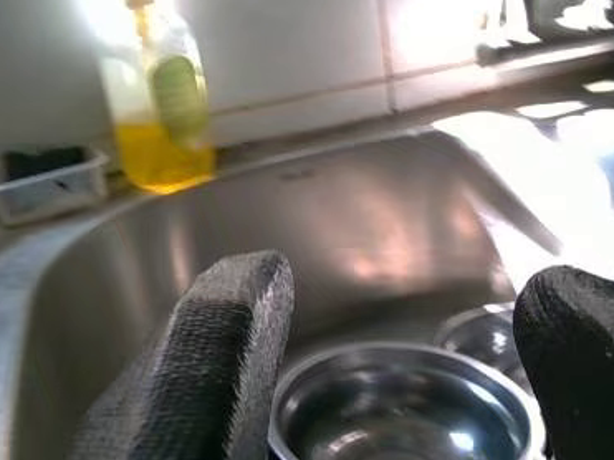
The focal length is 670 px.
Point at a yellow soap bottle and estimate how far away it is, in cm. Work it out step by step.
Position in the image: (149, 71)
Opposite edges: (102, 69), (198, 49)
Size in the image = √((198 - 102)² + (69 - 49)²) = 98 px
Real size ≈ 7.0 cm
Depth = focal length · real size / size in the image = 670 · 7.0 / 98 = 47.9 cm
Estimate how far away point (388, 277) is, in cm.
60.1
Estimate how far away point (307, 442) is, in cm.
40.8
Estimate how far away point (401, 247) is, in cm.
60.1
